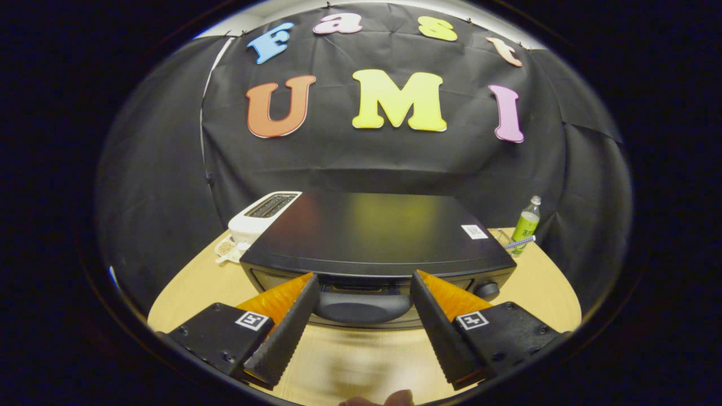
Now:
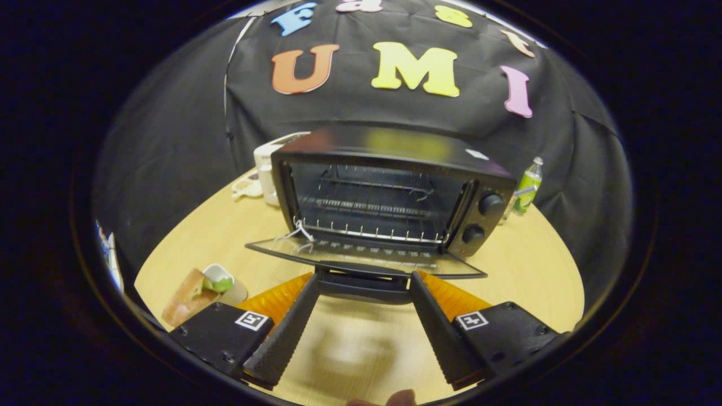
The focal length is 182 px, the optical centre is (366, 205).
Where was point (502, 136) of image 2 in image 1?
[493, 168]
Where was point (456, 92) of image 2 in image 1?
[443, 126]
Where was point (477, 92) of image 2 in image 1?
[466, 122]
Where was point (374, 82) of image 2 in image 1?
[355, 122]
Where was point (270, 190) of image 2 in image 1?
hidden
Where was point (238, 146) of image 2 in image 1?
[220, 195]
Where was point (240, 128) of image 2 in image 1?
[219, 174]
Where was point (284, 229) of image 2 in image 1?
hidden
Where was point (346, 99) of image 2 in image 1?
[325, 144]
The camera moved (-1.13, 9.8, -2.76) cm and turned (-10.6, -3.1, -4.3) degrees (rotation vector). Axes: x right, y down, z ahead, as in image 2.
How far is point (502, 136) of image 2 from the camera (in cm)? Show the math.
In image 1: (493, 168)
Lens distortion: too large to triangulate
Estimated depth ~ 52.4 cm
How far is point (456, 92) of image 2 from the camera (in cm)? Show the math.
In image 1: (443, 126)
Lens distortion: too large to triangulate
Estimated depth ~ 47.9 cm
